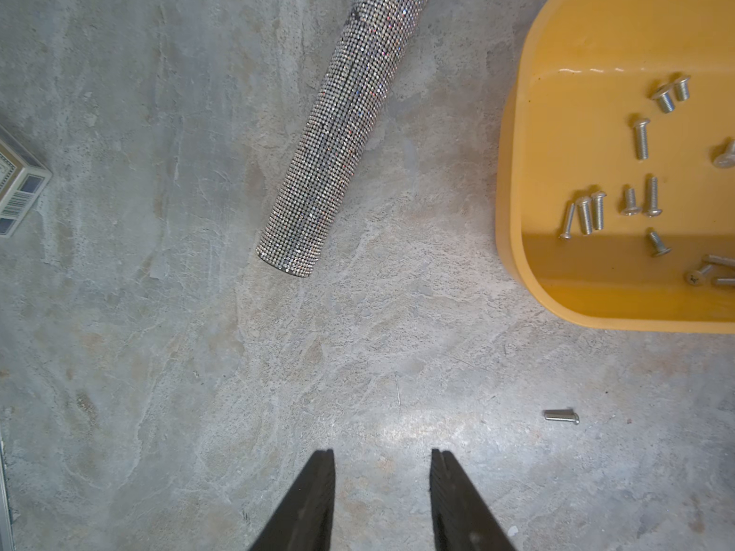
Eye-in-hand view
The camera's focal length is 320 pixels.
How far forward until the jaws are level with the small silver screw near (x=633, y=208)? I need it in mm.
142 millimeters.
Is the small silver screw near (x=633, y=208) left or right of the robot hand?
Right.
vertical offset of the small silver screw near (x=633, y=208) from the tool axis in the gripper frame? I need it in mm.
Up 33 millimeters.
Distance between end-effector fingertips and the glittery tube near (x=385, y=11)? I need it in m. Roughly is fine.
0.20 meters.
